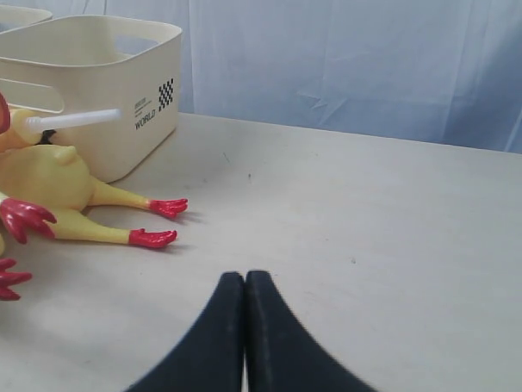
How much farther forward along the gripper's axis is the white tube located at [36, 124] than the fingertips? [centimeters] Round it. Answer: 32 cm
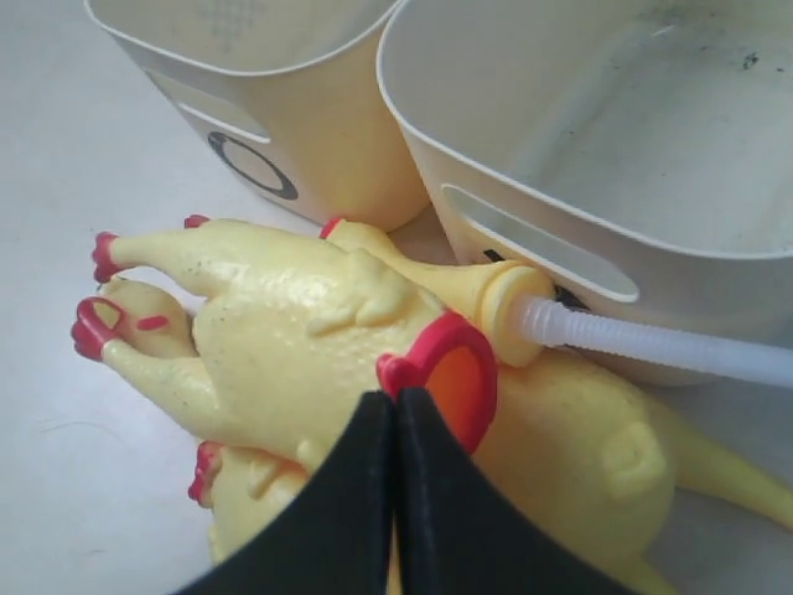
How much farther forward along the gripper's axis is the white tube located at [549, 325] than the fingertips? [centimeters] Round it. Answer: 10 cm
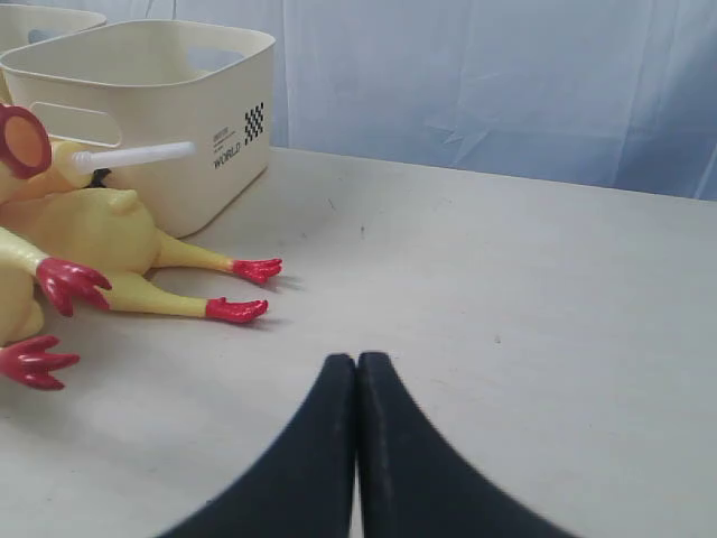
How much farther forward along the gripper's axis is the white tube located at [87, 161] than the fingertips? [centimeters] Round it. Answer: 32 cm
